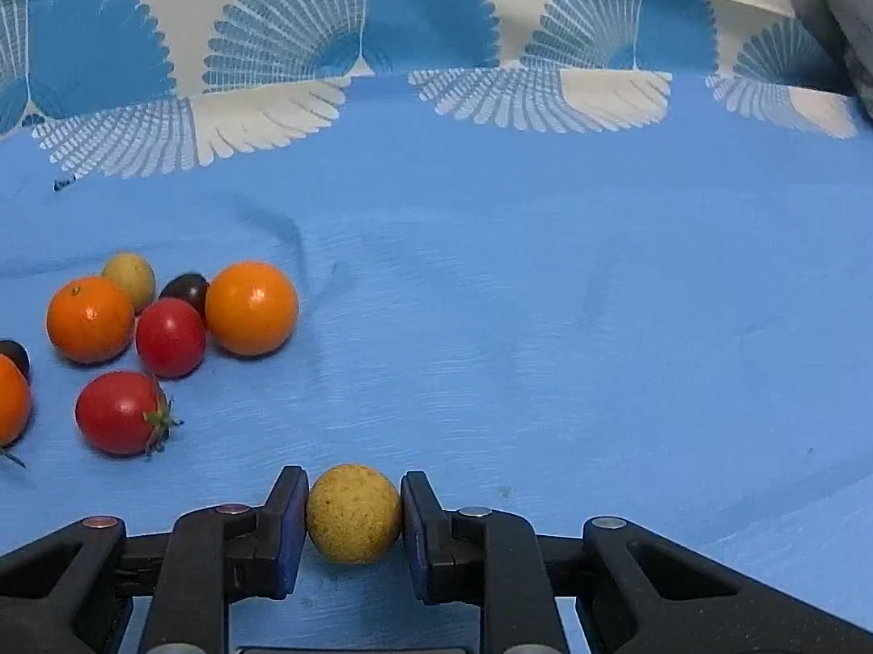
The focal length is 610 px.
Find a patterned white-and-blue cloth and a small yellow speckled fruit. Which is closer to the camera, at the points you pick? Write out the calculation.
Patterned white-and-blue cloth: pixel (346, 12), depth ≈ 47.4 cm
Small yellow speckled fruit: pixel (353, 525), depth ≈ 12.9 cm
Comparison: 12.9 < 47.4
Answer: small yellow speckled fruit
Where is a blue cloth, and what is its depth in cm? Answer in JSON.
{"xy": [603, 327], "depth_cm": 24.2}
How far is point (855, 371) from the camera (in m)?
0.209
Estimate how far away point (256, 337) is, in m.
0.231
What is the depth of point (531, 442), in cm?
19.5
